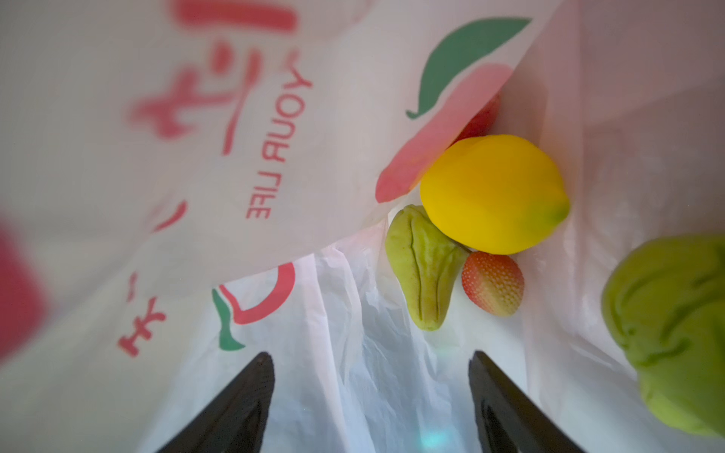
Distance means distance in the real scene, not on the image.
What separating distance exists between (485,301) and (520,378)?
0.090 m

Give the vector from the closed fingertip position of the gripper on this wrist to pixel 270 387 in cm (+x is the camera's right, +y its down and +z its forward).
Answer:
(-3.5, 0.7, -0.1)

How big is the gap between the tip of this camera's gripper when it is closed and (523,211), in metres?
0.101

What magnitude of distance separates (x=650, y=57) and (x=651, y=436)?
0.177 meters

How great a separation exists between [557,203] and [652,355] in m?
0.064

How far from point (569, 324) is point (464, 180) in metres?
0.109

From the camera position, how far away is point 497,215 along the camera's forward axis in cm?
13.3

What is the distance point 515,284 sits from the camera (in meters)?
0.150

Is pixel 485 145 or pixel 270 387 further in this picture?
pixel 485 145

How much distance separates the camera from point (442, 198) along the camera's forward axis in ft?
0.495

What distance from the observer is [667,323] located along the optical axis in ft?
0.280

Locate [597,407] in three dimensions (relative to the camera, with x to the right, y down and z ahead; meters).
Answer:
(0.137, 0.105, 0.152)

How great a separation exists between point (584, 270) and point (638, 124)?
0.074 metres

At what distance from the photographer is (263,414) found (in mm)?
87

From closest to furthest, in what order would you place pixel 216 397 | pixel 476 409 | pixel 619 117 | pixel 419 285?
pixel 216 397, pixel 476 409, pixel 619 117, pixel 419 285

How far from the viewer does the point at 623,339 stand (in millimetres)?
100

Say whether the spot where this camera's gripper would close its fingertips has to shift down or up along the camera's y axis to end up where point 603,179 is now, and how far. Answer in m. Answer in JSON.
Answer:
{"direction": "up", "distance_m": 0.071}

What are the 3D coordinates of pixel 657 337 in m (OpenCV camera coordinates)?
(0.100, 0.038, 0.088)

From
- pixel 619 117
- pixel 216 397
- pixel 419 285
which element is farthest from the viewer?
pixel 419 285

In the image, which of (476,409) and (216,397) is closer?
(216,397)

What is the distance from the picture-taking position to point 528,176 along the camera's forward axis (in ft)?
0.417

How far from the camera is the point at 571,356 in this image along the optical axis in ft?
0.523

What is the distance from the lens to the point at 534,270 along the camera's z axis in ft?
0.560

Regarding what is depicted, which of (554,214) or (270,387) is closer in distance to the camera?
(270,387)

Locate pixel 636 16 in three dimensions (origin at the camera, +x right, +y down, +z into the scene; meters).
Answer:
(0.118, -0.085, 0.112)

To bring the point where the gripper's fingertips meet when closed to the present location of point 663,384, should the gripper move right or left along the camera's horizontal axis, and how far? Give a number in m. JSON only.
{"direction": "right", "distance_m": 0.106}

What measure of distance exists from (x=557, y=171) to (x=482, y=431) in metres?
0.119
